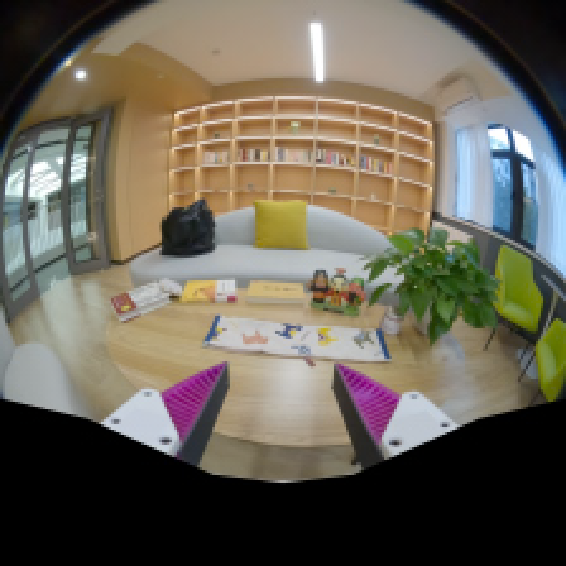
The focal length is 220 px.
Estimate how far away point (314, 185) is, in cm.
278.2
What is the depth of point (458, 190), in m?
2.177
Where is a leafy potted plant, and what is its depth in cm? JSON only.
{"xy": [443, 284], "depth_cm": 44.0}
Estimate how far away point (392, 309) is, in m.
0.627
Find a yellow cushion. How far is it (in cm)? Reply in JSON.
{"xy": [279, 226], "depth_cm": 158.0}
